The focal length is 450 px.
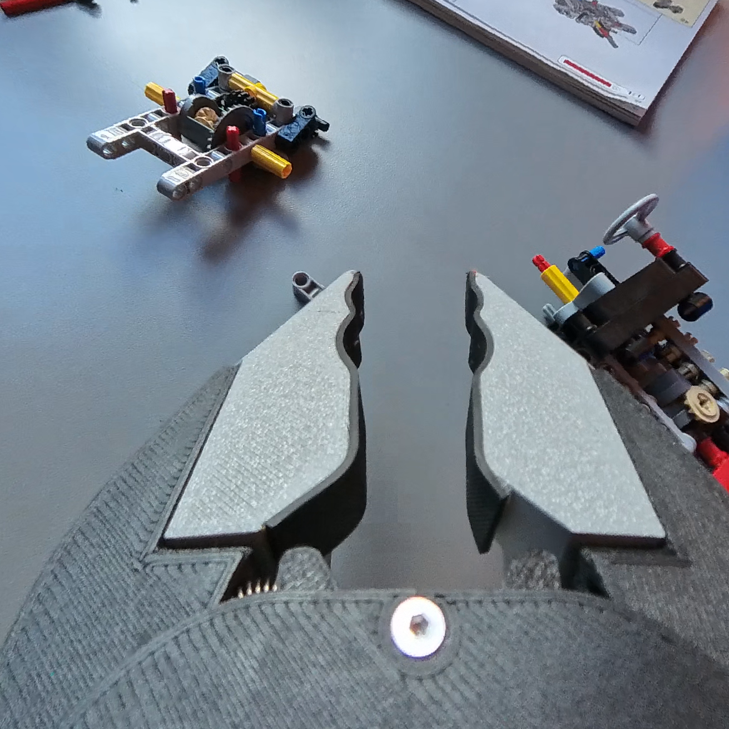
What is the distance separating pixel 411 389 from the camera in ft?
0.561

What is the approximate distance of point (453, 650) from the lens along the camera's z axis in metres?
0.051

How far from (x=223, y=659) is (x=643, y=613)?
0.160ft

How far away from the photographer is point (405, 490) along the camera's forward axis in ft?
0.521

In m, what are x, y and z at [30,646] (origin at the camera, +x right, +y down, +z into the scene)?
(-0.037, 0.031, 0.060)

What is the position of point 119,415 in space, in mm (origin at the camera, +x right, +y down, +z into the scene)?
(-80, 15, 164)

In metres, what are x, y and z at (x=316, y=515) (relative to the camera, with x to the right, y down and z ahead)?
(-0.006, 0.022, 0.072)

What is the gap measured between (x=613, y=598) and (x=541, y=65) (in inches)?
10.98

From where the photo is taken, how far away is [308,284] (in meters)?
0.176

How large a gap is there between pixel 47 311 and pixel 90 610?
14.7 centimetres

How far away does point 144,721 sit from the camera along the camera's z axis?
50 millimetres

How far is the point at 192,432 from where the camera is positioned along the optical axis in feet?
0.277

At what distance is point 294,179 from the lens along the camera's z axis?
0.202 m

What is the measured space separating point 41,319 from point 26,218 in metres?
0.047

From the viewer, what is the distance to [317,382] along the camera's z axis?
9.2 cm

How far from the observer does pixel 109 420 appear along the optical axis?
0.537 feet

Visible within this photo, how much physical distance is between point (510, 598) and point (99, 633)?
0.158 ft
